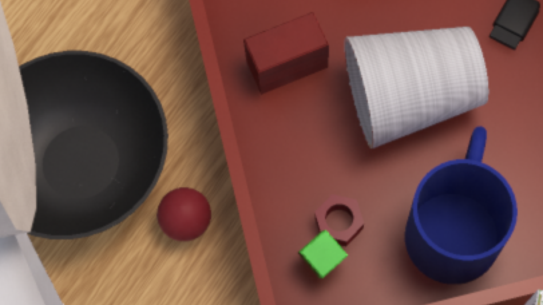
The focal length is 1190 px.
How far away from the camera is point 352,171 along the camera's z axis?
894 mm

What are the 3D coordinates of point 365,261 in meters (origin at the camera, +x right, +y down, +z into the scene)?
(0.069, 0.080, 0.873)

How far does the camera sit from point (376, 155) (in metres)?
0.898

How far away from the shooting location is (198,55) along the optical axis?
93.2cm

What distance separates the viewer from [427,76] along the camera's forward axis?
2.741 ft

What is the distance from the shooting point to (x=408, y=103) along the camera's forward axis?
2.743ft

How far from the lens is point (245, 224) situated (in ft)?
2.659

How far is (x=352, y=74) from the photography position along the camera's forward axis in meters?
0.904

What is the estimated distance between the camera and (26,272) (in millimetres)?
440

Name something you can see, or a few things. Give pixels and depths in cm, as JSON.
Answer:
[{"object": "cup", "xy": [413, 79], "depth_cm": 83.4}, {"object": "nut", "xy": [345, 206], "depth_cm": 87.2}, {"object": "block", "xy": [322, 254], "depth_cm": 83.7}]
